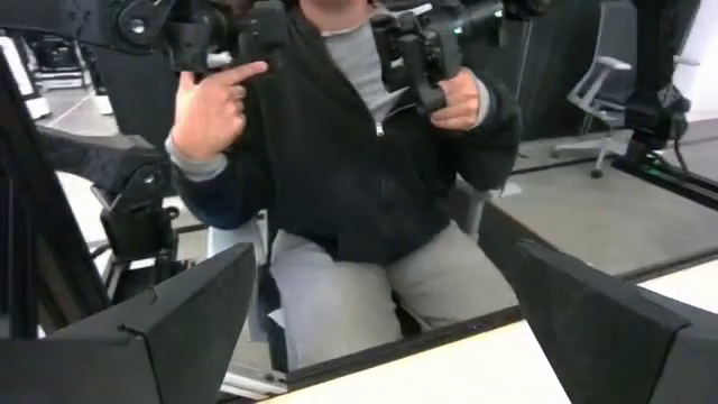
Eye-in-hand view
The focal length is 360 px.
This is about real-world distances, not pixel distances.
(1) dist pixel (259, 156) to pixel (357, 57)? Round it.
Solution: 21 cm
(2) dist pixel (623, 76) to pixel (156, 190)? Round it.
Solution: 312 cm
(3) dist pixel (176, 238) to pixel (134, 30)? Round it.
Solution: 26 cm
